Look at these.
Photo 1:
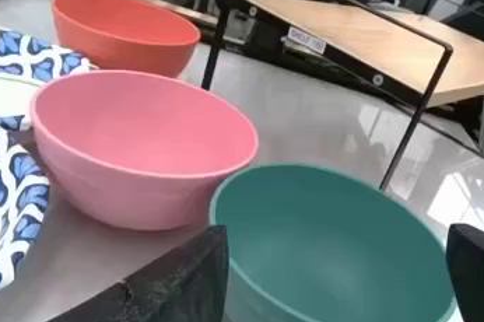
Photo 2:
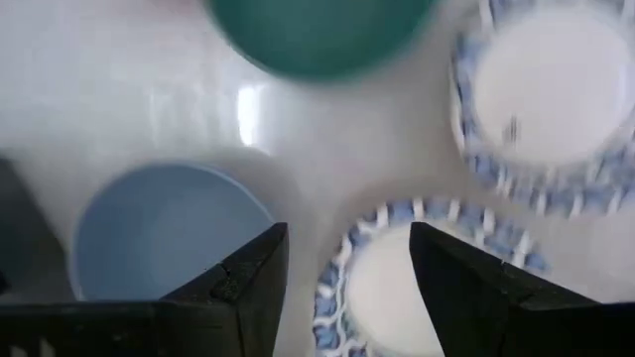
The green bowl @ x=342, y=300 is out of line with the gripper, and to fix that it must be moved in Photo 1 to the left.
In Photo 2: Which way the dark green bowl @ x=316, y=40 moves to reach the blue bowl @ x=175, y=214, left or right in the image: left.
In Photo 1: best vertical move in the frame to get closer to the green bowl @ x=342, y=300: down
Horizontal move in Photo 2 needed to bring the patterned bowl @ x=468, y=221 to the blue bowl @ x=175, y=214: left.
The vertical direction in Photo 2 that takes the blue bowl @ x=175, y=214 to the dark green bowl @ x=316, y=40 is up.
